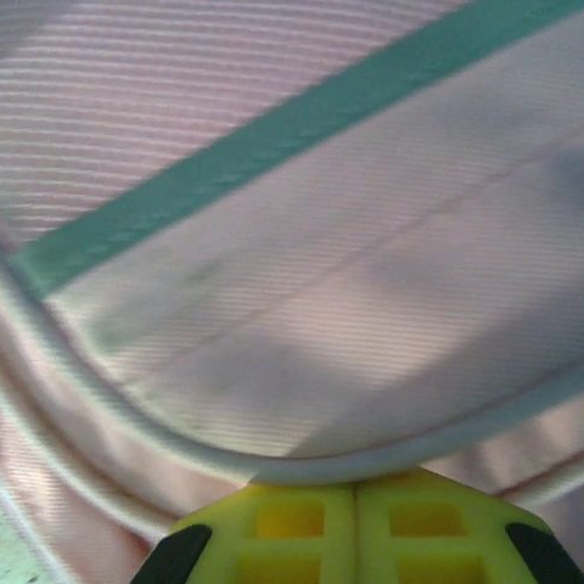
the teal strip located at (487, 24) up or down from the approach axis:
up
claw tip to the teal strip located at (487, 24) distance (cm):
8
